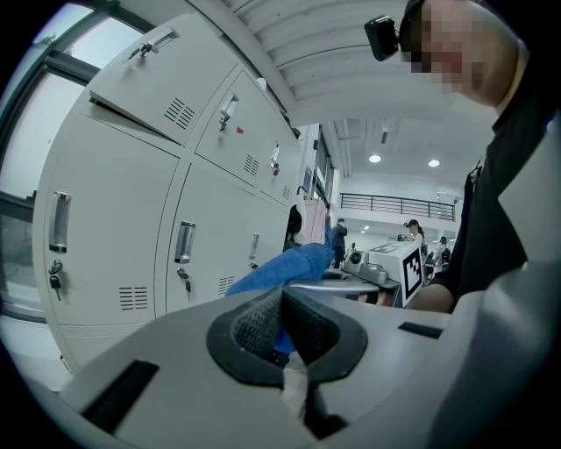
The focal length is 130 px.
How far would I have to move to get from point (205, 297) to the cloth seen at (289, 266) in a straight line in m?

0.397 m.

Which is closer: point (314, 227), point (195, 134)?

Point (195, 134).

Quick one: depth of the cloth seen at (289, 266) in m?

0.125 m.

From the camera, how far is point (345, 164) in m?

5.040 m.

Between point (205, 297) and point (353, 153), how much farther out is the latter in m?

4.243 m.

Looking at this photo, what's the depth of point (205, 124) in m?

0.291 m.

